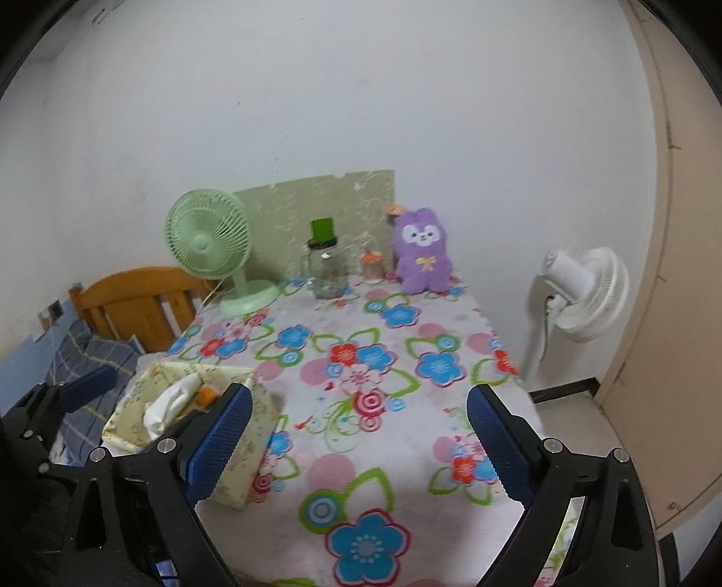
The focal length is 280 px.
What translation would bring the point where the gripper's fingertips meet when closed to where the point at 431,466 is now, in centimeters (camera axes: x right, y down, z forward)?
(8.4, 14.8, 15.4)

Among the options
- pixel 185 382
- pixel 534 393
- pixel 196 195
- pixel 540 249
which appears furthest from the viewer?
pixel 534 393

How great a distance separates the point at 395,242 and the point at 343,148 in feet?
0.921

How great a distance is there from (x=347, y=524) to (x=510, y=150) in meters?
0.864

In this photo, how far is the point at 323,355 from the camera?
0.488 meters

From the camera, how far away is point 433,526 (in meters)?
0.216

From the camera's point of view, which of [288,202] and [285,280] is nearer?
[288,202]

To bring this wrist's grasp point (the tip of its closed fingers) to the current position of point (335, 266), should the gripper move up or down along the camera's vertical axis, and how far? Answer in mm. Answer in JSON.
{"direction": "up", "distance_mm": 136}

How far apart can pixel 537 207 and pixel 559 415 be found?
982mm

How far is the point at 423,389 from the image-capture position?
392 mm

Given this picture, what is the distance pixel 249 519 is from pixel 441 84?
3.026 feet

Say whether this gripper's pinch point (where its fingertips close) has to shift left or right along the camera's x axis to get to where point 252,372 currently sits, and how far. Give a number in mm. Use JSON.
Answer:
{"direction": "left", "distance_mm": 131}

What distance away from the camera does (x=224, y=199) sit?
0.490 metres

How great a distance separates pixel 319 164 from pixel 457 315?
0.502m

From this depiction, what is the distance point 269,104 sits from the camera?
553 millimetres

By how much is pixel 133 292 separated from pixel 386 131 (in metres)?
1.021

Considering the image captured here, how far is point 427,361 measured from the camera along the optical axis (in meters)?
0.445

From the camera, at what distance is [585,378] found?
1.011 m

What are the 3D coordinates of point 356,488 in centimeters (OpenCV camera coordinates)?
(-0.3, 20.4, 27.0)

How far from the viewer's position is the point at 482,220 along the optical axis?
2.284 ft

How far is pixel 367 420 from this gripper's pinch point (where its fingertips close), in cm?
25.5

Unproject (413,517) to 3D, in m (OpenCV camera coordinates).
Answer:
(0.058, 0.220, 0.230)

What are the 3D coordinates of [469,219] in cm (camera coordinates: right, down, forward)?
(30.8, -25.0, 69.9)

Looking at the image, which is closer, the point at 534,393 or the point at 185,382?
the point at 185,382

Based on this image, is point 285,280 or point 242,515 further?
point 285,280

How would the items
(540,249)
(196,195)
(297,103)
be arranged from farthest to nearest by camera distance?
(540,249), (297,103), (196,195)

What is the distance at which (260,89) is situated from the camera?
52.6cm
